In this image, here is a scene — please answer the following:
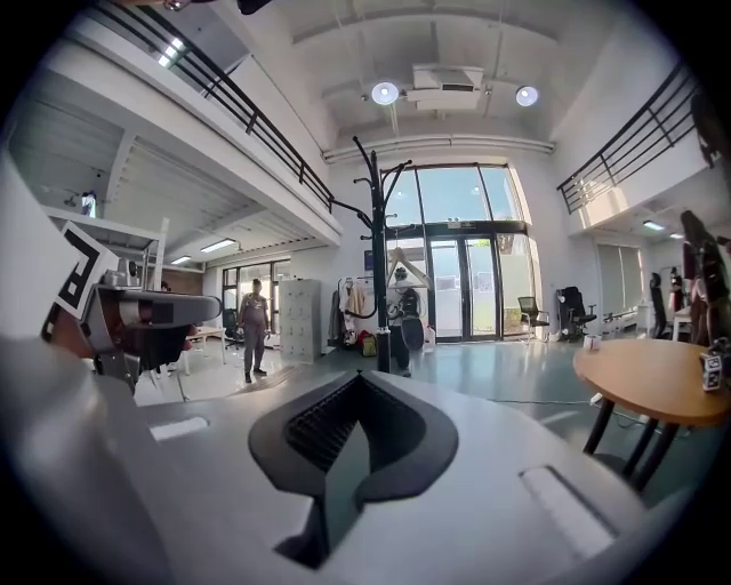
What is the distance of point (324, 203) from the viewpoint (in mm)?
3920

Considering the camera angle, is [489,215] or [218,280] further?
[218,280]

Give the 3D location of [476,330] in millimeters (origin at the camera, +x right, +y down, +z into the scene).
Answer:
(2600, 999, 3507)

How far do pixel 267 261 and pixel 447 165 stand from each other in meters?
5.873

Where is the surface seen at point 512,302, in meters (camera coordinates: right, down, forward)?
(3.475, 0.347, 3.314)

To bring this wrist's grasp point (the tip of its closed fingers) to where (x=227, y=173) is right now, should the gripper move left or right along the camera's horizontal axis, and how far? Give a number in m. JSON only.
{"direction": "left", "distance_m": 1.387}

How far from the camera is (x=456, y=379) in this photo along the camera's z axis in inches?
77.92

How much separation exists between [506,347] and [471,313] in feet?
3.499

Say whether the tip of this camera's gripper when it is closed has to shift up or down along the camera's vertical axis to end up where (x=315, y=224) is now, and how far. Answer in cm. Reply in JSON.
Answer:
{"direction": "up", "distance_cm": 121.0}

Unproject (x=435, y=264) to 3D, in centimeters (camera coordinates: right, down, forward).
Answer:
(166.2, -53.0, 380.7)

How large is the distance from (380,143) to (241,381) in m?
5.855

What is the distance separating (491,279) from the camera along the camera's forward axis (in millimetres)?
3469

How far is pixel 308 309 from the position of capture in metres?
3.698

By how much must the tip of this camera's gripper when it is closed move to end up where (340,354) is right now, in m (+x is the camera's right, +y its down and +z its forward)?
(-0.464, 1.334, 3.300)

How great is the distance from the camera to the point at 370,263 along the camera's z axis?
391.1 cm

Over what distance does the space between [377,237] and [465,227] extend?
3954 mm

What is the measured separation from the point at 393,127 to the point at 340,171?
1.811m

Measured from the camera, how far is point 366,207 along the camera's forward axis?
405.6 centimetres

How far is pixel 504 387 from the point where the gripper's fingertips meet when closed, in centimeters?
249.2

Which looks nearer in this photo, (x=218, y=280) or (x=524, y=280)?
(x=524, y=280)

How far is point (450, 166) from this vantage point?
3.780 m

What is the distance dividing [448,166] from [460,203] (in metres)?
1.193

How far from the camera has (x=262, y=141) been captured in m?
1.811

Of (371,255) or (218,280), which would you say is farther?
(218,280)

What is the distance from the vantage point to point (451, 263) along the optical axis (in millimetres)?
3717
